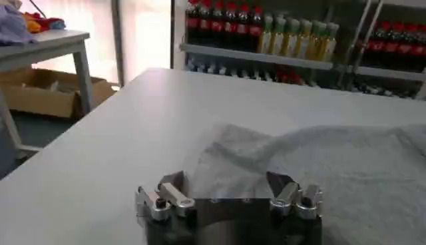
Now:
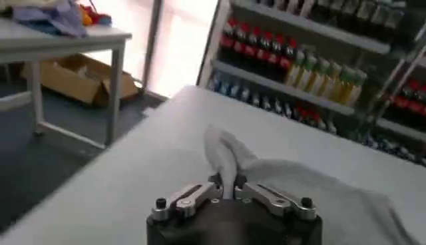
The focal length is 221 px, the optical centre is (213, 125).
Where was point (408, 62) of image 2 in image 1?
[375, 3]
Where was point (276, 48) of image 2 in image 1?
[243, 18]
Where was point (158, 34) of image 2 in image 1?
[122, 32]
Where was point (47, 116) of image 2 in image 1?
[25, 139]
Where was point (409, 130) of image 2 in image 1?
[389, 72]
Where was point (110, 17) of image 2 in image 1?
[62, 20]
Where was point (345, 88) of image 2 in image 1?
[320, 44]
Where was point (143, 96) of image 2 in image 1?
hidden
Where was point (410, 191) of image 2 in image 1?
[392, 122]
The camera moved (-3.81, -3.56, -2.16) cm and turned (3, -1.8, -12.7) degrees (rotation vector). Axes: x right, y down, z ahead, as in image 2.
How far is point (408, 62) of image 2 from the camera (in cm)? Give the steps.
In image 1: (375, 3)
Lens distortion: small
Corrected for the turn = (375, 3) rotated by (-3, 1.8, 12.7) degrees = (404, 54)
Shift in y = 54 - 62 = -8 px, too small to triangulate
Depth ≈ 104.1 cm
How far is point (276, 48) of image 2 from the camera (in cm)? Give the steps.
In image 1: (243, 18)
Lens distortion: small
Corrected for the turn = (243, 18) rotated by (-3, 1.8, 12.7) degrees = (270, 41)
Shift in y = 41 - 48 = -7 px, too small to triangulate
Depth ≈ 125.3 cm
